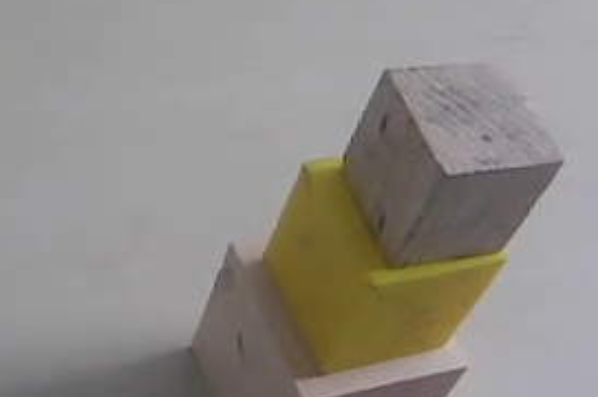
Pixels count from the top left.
To tow the pale wooden cube at [451, 162] toward the nearer side edge of the picture, do you pull it left?
=> no
If this photo were flipped upside down, would the pale wooden cube at [451, 162] appear above the yellow cube at [362, 312]?
=> no
When the pale wooden cube at [451, 162] is dragged toward the photo's centre, which side of it trails, left or right?
=> right
